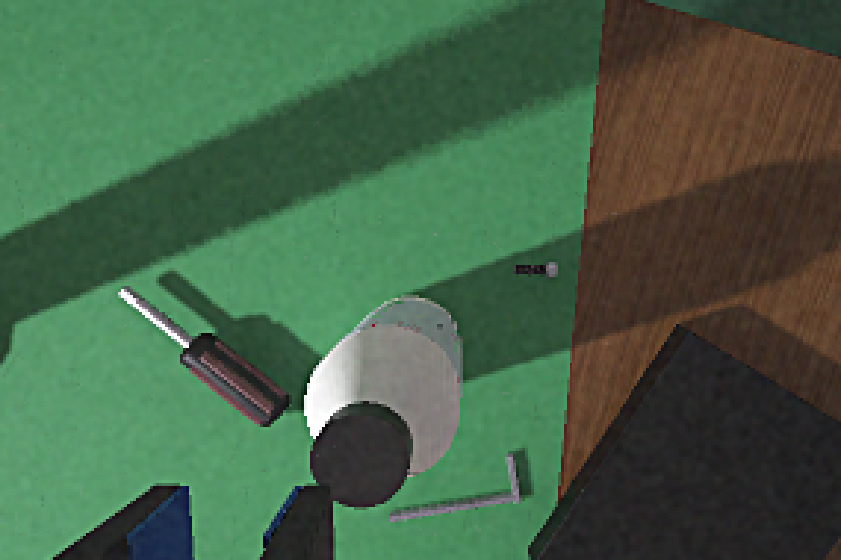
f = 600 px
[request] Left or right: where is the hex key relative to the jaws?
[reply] right
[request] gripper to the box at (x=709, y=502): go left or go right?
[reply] right
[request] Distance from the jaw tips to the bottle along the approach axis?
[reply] 9.2 centimetres
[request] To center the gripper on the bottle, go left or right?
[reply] right
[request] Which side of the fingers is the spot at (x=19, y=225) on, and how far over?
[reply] 20.4 centimetres to the left
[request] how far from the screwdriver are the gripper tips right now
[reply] 23.1 centimetres
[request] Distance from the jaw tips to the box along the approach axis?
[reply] 21.4 centimetres
